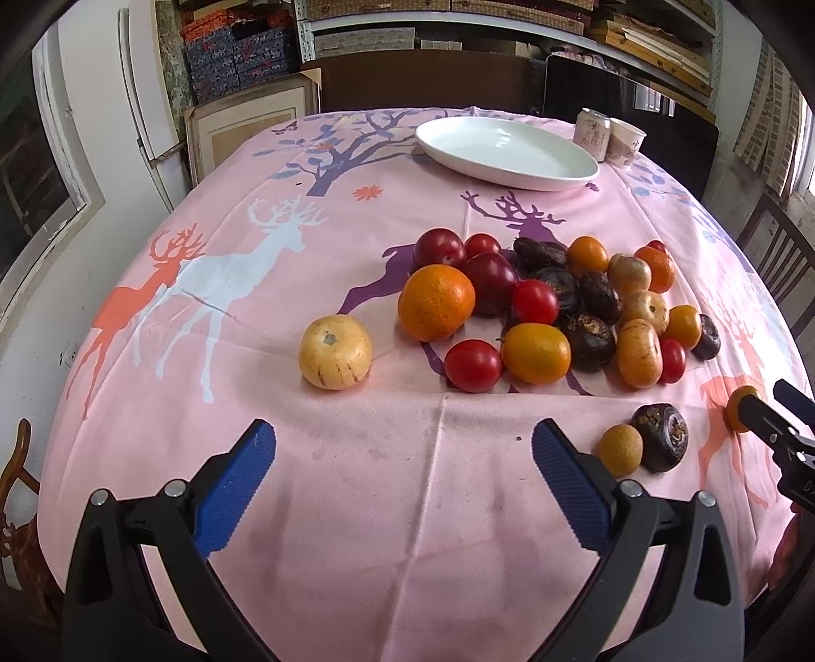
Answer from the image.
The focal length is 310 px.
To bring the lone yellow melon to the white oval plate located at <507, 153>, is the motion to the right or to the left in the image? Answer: right
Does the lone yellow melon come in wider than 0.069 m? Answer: No
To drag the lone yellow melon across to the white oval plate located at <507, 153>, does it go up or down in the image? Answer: up
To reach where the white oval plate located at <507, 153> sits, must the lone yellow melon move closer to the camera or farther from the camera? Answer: farther
